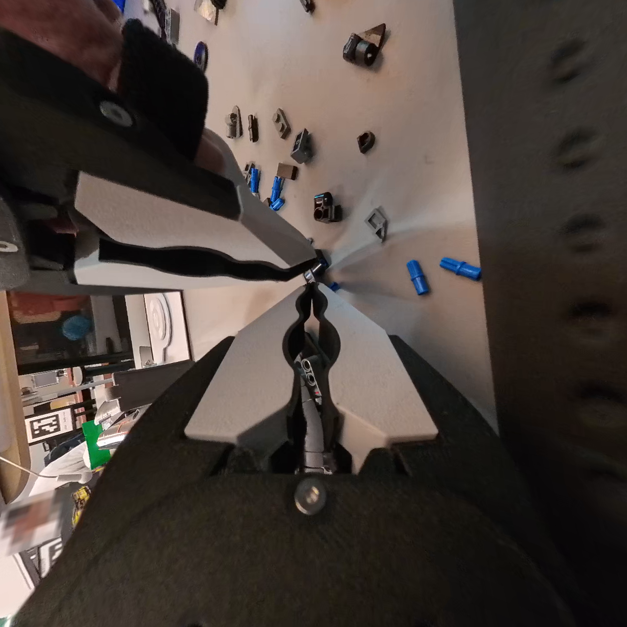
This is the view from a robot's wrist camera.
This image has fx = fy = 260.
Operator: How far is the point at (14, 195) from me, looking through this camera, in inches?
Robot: 2.4 in
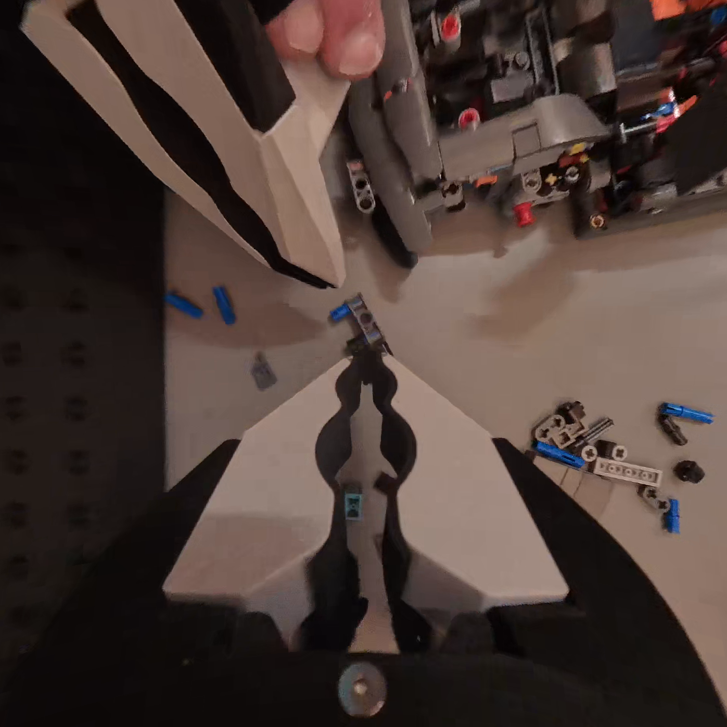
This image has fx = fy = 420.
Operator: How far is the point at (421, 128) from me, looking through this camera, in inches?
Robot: 6.1 in
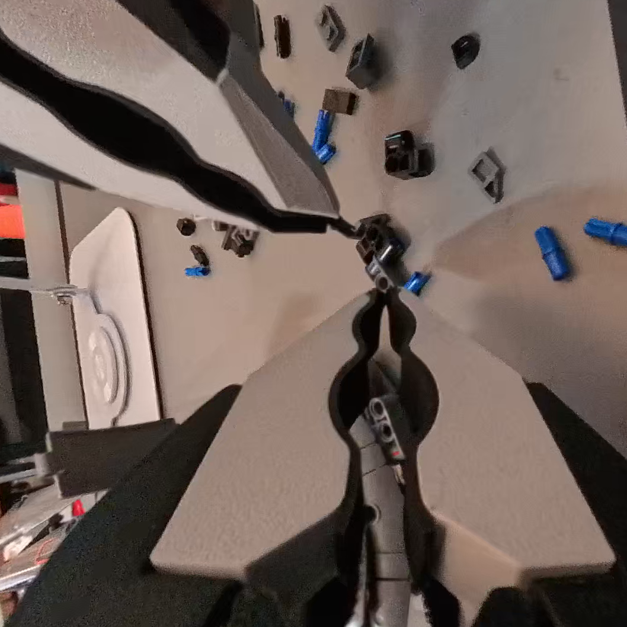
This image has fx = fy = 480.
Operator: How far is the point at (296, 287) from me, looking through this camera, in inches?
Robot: 8.9 in
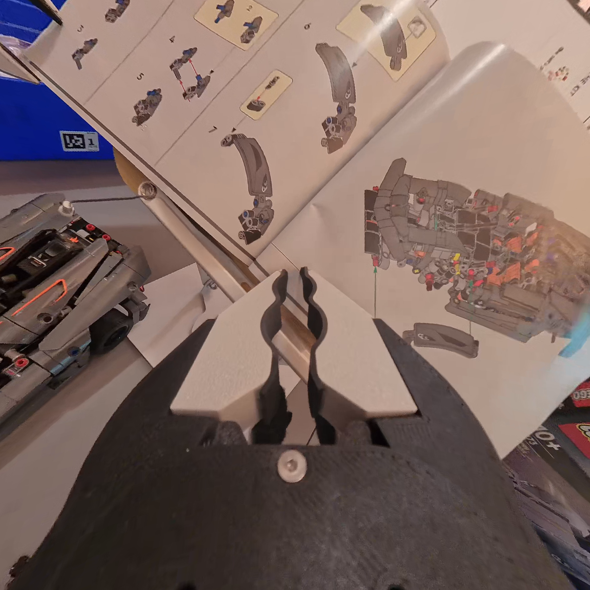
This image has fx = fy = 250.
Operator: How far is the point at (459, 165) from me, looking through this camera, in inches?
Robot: 5.8 in
